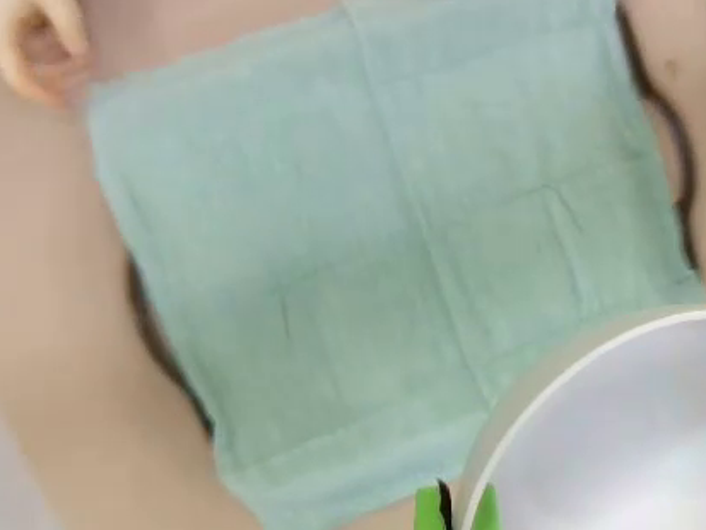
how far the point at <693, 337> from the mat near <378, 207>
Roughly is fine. About 0.30 m, straight-line.
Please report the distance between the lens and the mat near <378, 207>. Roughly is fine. Roughly 0.43 m.
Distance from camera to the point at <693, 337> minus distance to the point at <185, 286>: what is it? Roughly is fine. Approximately -0.28 m.
